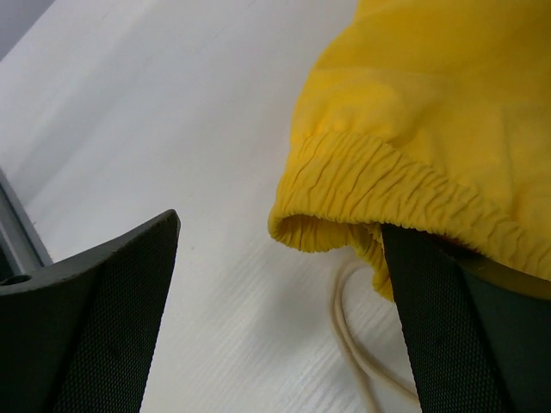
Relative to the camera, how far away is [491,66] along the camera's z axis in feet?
0.53

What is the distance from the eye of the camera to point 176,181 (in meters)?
0.28

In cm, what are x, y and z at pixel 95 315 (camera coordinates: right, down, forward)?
(-4.6, 2.9, 8.4)

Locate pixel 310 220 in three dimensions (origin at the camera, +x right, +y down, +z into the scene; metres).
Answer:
(0.017, 0.009, 0.163)

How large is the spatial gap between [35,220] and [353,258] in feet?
1.02

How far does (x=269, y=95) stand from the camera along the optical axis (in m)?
0.28

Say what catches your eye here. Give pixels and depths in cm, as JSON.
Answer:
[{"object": "elastic waistband", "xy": [379, 185], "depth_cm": 11.9}, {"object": "white drawstring", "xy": [343, 320], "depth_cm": 19.1}]

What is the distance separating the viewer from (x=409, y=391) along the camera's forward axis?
0.17m

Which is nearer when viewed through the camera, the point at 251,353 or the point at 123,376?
the point at 123,376

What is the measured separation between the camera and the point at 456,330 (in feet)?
0.28

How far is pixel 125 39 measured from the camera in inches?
15.68

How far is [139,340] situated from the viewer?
0.347 ft

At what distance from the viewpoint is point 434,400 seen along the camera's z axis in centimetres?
9.5

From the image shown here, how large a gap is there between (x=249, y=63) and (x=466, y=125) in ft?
0.70

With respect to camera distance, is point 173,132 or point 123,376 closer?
point 123,376

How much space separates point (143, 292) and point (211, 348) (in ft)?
0.41

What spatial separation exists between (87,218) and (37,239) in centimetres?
5.8

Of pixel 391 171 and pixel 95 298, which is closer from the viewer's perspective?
pixel 95 298
